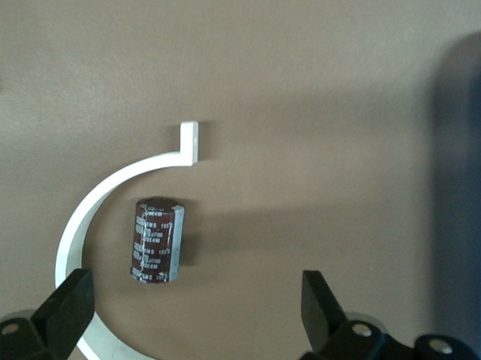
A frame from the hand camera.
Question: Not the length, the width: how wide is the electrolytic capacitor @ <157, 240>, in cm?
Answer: about 2.8 centimeters

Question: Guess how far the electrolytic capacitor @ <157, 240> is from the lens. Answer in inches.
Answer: about 8.1 inches

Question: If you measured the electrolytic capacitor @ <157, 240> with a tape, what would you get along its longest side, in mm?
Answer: about 50 millimeters

